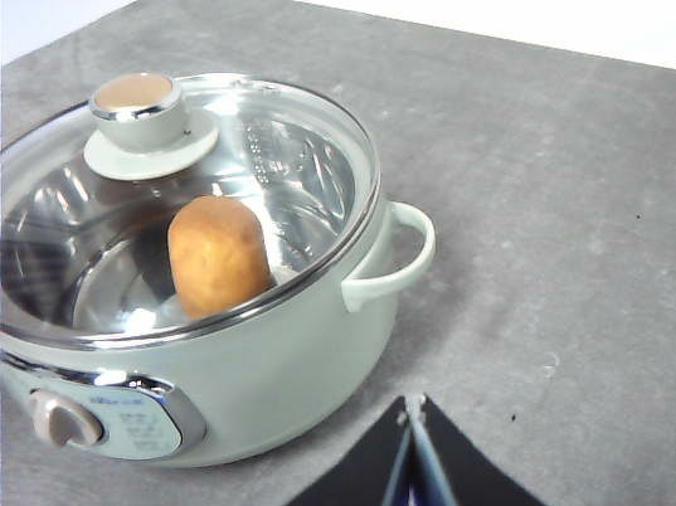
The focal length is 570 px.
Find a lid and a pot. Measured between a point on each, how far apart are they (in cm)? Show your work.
Lid: pixel (84, 269), depth ≈ 39.2 cm
Pot: pixel (121, 378), depth ≈ 26.5 cm
Difference across the image ≈ 10.7 cm
Depth difference = 39.2 - 26.5 = 12.7 cm
Distance = √(difference across the image² + depth difference²) = √(10.7² + 12.7²) = 16.6 cm
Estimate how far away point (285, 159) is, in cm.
39.7
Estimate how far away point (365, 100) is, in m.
0.650
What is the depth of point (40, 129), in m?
0.365
